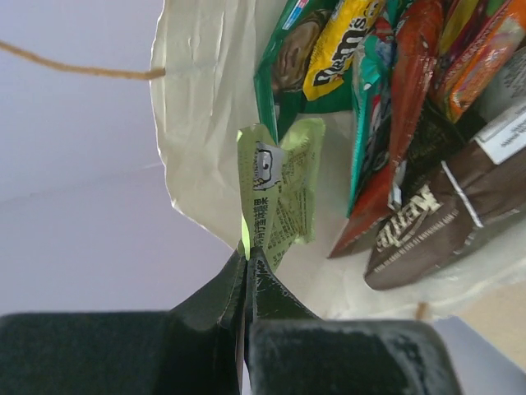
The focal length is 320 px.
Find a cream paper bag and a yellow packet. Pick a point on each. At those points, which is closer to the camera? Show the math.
Cream paper bag: pixel (210, 41), depth: about 18.9 cm
Yellow packet: pixel (353, 16), depth: about 26.7 cm
Depths: 18.9 < 26.7
Closer to the camera: cream paper bag
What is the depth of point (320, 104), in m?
0.365
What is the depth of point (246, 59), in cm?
23.4
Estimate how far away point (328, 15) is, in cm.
28.3
